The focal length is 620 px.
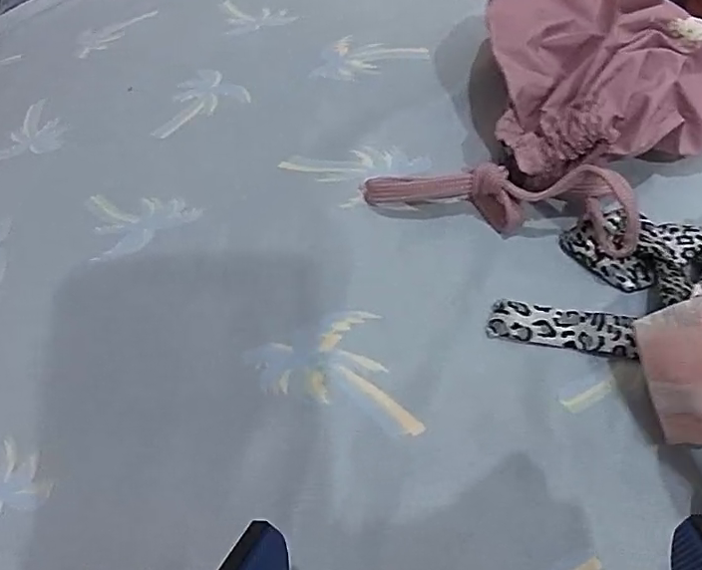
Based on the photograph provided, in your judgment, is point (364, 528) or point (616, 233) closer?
point (364, 528)

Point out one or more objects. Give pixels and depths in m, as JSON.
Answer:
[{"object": "leopard-print ribbon", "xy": [557, 323], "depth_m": 0.188}, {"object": "pale blue palm-print sheet", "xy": [168, 209], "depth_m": 0.230}, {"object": "crumpled purple drawstring bag", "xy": [618, 80], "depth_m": 0.193}]

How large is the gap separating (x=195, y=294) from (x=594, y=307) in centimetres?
13.4

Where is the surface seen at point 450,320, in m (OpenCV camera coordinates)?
(0.031, 0.011, 0.193)

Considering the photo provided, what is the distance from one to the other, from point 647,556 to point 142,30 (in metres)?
0.357

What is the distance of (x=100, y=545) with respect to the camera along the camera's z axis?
0.154 m

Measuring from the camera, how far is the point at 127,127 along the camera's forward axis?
266 millimetres

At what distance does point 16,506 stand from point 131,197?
12.5cm

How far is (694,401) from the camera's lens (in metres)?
0.150

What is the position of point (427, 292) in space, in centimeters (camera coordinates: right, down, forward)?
(2.5, 0.2, 20.0)

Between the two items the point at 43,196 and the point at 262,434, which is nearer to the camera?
the point at 262,434

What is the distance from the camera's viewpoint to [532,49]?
0.705 feet

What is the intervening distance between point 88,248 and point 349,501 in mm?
139

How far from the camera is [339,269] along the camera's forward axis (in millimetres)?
207

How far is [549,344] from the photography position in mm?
184

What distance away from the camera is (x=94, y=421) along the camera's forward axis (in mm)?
177

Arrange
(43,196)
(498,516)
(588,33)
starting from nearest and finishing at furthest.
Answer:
(498,516), (588,33), (43,196)

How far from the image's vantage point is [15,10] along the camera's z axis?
0.383m
